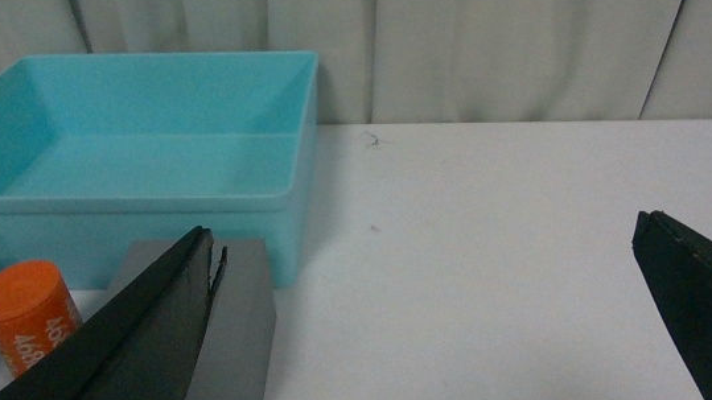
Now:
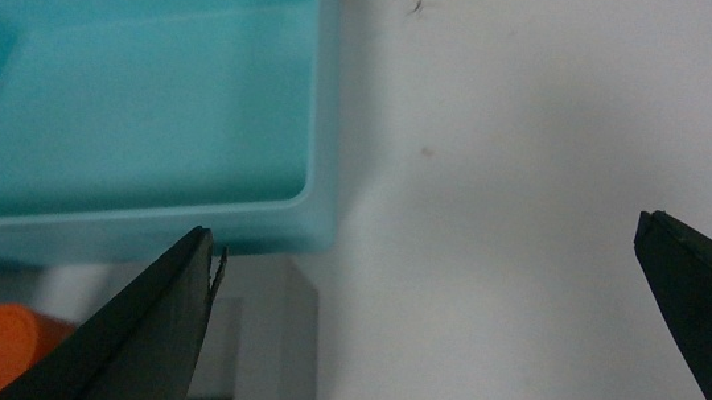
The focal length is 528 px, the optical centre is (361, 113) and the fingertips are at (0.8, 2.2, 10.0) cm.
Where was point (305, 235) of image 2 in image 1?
[276, 248]
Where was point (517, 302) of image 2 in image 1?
[437, 328]
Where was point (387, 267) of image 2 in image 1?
[335, 301]
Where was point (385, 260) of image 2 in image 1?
[333, 297]
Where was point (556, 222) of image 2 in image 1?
[472, 277]
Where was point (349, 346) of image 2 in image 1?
[297, 354]
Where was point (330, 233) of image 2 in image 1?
[293, 264]
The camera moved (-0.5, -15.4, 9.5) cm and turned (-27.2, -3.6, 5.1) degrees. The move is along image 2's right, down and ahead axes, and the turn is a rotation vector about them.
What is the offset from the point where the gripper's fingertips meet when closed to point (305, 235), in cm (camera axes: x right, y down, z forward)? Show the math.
Same point in image 1: (276, 248)
Lens distortion: small
Corrected for the turn = (276, 248) rotated by (27.2, 3.6, -5.1) degrees = (312, -2)
Disparity in y = -2 − 235 = -237 px
Pixels from centre = -2 − 113 = -115 px
Depth = (focal length × move down − pixels from centre × move ahead) / disparity = (528 × (-15.4) − (-115) × 9.5) / (-237) = (-8131.2 − (-1092.5)) / (-237) = -7038.7 / (-237) = 29.7 cm
Right of the camera = (x − centre x) × depth / focal length = (305 − 361) × 29.7 / 528 = -3.1 cm
Down from the camera = (y − centre y) × depth / focal length = (235 − 113) × 29.7 / 528 = 6.9 cm
From the fingertips = (right, down, depth) − fingertips = (-3.1, 6.9, 29.7) − (0.8, 2.2, 10.0) = (-3.9, 4.7, 19.7) cm
Between the fingers? no
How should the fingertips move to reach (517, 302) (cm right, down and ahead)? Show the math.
Same point in image 1: (437, 328)
Lens distortion: small
Corrected for the turn = (437, 328) rotated by (27.2, 3.6, -5.1) degrees = (472, 59)
Disparity in y = 59 − 302 = -243 px
Pixels from centre = 59 − 113 = -54 px
Depth = (focal length × move down − pixels from centre × move ahead) / disparity = (528 × (-15.4) − (-54) × 9.5) / (-243) = (-8131.2 − (-513)) / (-243) = -7618.2 / (-243) = 31.4 cm
Right of the camera ≈ 9.3 cm
Down from the camera ≈ 11.4 cm
From the fingertips = (right, down, depth) − fingertips = (9.3, 11.4, 31.4) − (0.8, 2.2, 10.0) = (8.5, 9.2, 21.4) cm
Between the fingers? no
